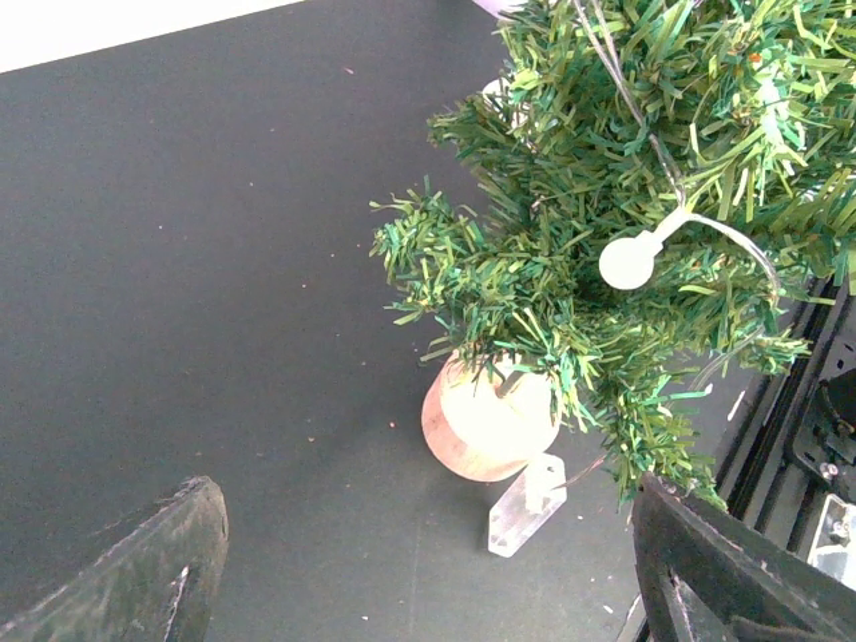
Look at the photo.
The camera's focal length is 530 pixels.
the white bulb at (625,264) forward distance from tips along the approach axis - 78 millimetres
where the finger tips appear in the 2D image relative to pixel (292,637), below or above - Above
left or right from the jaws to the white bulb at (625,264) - Right
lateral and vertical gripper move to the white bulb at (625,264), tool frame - 57 millimetres right, 20 millimetres up
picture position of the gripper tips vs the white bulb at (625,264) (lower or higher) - Lower
